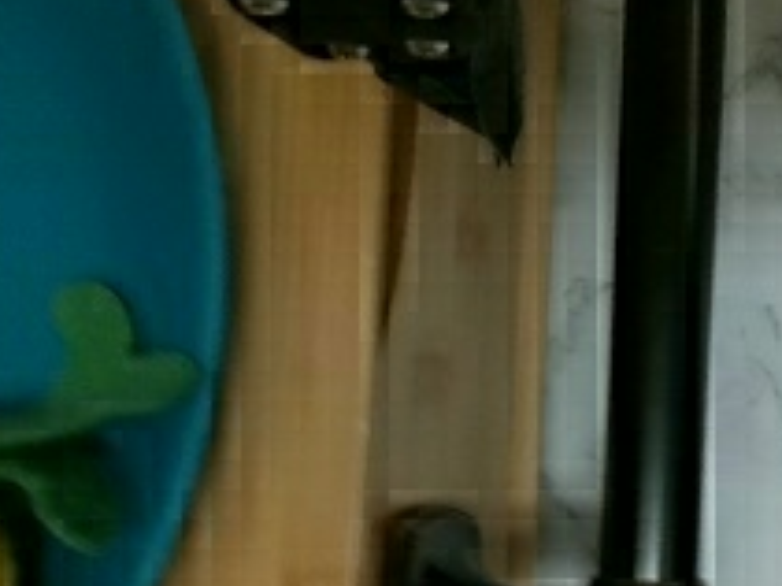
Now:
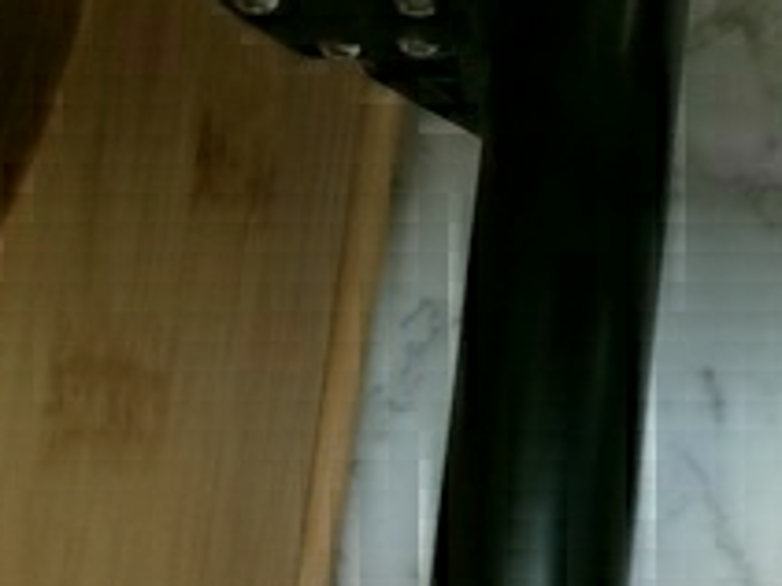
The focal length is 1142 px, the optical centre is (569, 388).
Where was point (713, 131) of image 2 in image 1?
[759, 146]
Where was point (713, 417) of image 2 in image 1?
[774, 337]
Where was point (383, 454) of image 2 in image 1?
[563, 379]
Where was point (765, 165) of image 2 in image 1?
out of view
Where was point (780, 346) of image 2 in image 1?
out of view
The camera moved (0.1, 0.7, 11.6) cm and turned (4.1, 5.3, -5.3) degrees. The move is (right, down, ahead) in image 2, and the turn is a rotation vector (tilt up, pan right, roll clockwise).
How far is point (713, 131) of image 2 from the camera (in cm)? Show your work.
Same point in image 1: (759, 146)
Lens distortion: small
Without the rotation = (759, 146) rotated by (-4.1, -5.3, 5.3) degrees = (668, 246)
Parallax in y = 246 - 131 = 115 px
Pixels from centre = 246 - 388 = -142 px
Depth = (focal length × move down - pixels from centre × move ahead) / parallax = (1142 × 0.7 - (-142) × 11.6) / 115 = (799.4 - (-1647.2)) / 115 = 2446.6 / 115 = 21.3 cm
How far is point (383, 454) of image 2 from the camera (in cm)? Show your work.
Same point in image 1: (563, 379)
Lens distortion: small
Without the rotation = (563, 379) rotated by (-4.1, -5.3, 5.3) degrees = (454, 455)
Parallax in x = 454 - 383 = 71 px
Pixels from centre = 454 - 569 = -115 px
Depth = (focal length × move right - pixels from centre × move ahead) / parallax = (1142 × 0.1 - (-115) × 11.6) / 71 = (114.2 - (-1334)) / 71 = 1448.2 / 71 = 20.4 cm
